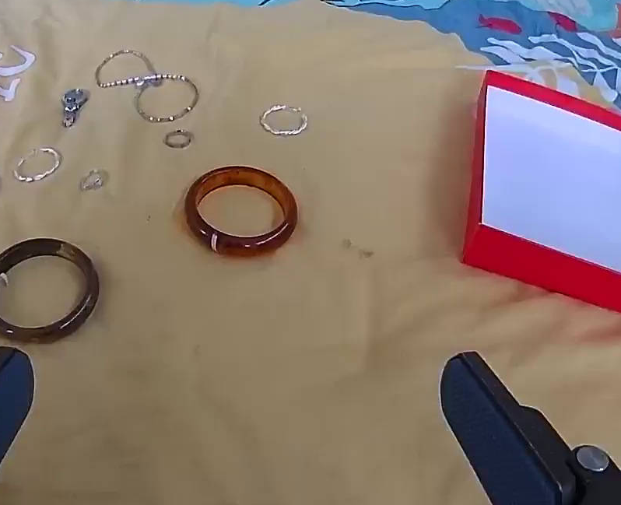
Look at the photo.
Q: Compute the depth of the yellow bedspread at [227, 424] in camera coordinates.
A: 22.8 centimetres, roughly.
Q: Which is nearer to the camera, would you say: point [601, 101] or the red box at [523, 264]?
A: The red box at [523, 264], by the look of it.
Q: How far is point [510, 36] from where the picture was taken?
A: Somewhere near 54.2 centimetres.
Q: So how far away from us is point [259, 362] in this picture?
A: It's about 25.3 centimetres away.
